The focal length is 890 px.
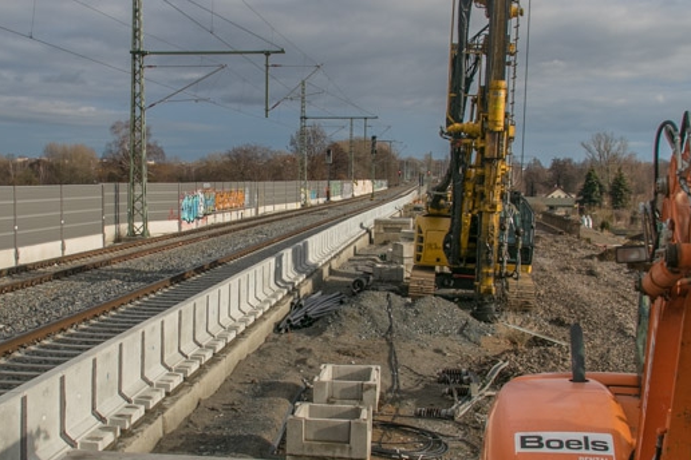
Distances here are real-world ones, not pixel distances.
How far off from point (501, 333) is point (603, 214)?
5321 centimetres

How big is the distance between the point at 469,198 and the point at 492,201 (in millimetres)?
904

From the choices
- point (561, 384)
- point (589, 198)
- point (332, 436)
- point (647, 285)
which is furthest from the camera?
point (589, 198)

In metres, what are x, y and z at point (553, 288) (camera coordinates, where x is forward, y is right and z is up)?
(25.79, 5.80, -1.66)

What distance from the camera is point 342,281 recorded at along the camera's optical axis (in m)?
24.4

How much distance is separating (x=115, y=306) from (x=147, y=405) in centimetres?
637

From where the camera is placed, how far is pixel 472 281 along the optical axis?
2028 centimetres

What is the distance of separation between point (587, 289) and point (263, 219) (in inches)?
939

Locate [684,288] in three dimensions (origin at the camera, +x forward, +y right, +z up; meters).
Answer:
(4.40, 1.59, -0.28)

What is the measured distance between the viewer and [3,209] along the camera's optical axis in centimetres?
2164

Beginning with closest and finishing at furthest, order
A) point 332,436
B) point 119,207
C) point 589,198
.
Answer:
point 332,436
point 119,207
point 589,198

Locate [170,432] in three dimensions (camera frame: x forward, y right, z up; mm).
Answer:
(9533, -1916, -2228)

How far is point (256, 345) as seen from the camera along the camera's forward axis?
14.7 meters

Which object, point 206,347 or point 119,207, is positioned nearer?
point 206,347

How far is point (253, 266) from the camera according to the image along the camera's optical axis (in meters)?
17.0

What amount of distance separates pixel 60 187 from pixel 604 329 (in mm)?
15401

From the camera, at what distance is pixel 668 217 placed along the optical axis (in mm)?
4808

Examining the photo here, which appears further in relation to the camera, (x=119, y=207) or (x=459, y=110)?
(x=119, y=207)

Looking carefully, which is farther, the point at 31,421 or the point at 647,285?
the point at 31,421

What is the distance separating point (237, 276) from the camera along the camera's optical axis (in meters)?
15.5

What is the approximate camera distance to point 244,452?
9107mm

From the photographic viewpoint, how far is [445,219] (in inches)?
809

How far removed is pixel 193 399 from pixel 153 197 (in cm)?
2598
